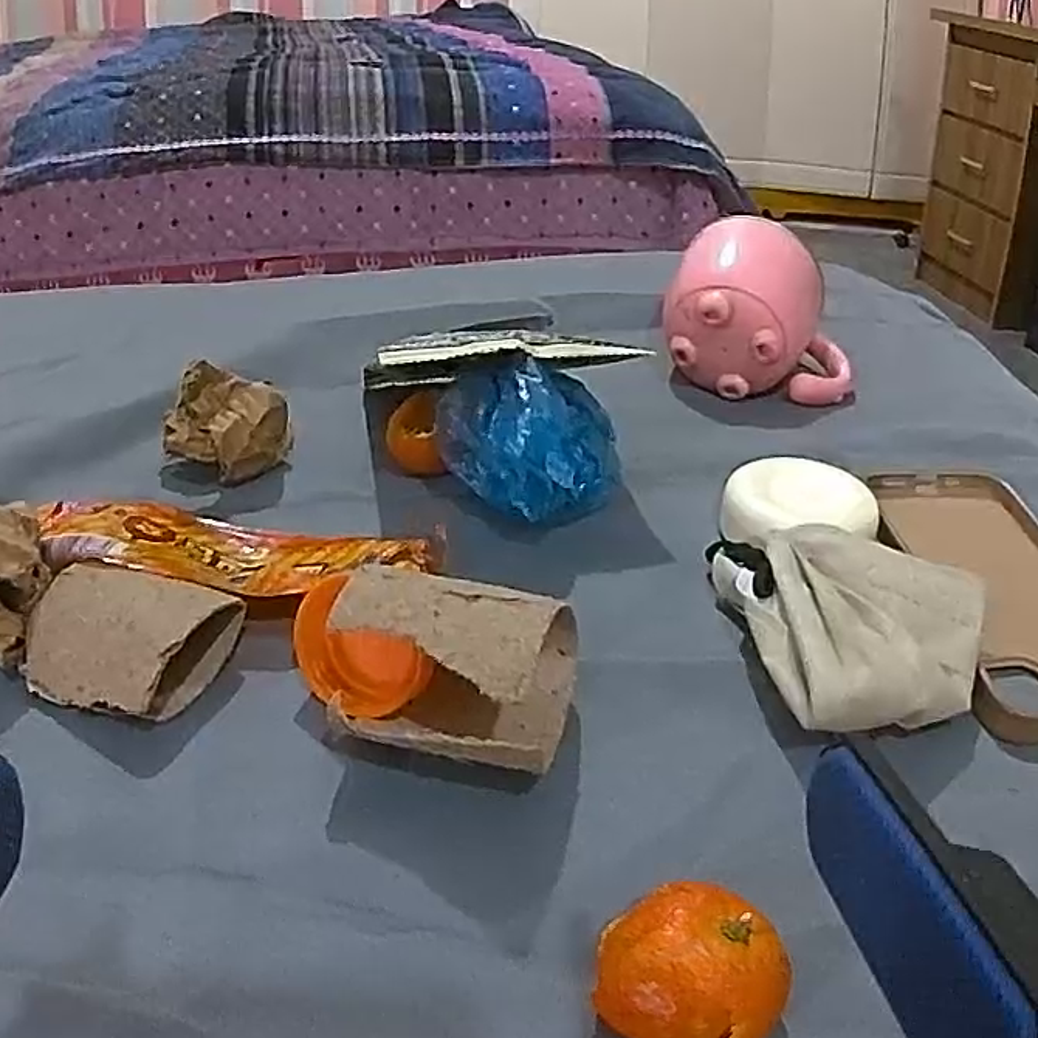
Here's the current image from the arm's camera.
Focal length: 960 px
<question>Give an estimate of the distance between the orange snack wrapper at (155, 538) and the orange lid at (371, 677). [inches]</question>
<answer>Estimated: 4.0in.</answer>
<question>Check whether the width of the blue plastic bag at (525, 433) is under 4in. Return a boolean.</question>
<answer>True</answer>
<question>Which has the larger depth value, the blue plastic bag at (525, 433) or the orange lid at (371, 677)?</question>
<answer>The blue plastic bag, by depth.</answer>
